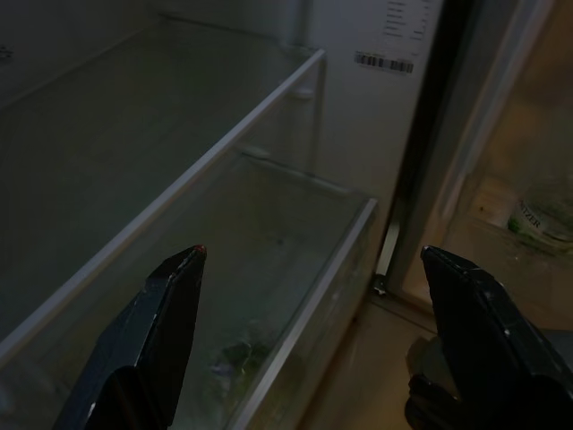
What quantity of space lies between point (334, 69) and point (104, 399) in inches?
15.06

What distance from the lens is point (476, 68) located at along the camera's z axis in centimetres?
32.6

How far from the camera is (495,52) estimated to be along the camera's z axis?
0.308m

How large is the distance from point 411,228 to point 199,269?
1.536ft

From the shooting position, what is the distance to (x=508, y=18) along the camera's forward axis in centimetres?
28.6

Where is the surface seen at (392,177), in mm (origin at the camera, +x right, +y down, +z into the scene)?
(139, -50, 471)

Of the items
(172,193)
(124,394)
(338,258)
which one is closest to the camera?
(124,394)

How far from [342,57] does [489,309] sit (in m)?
0.346

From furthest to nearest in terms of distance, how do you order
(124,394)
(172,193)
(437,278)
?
(172,193)
(437,278)
(124,394)

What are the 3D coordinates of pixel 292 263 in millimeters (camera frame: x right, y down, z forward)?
(8, 76, 572)

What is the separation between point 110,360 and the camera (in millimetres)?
66

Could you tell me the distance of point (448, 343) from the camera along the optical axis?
9.0 centimetres

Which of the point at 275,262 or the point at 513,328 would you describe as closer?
the point at 513,328

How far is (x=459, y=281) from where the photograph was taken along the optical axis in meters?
0.084

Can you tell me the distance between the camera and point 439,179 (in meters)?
0.433

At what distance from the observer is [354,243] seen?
18.47 inches

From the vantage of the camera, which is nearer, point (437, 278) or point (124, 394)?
point (124, 394)

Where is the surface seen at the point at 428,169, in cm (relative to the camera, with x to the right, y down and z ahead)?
(17.2, -5.6, 43.5)

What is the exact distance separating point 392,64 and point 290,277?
341 mm

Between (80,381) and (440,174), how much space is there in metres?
0.432

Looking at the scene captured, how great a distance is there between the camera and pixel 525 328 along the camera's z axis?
0.235ft

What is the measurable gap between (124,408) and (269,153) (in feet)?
1.646

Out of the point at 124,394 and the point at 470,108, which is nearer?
the point at 124,394
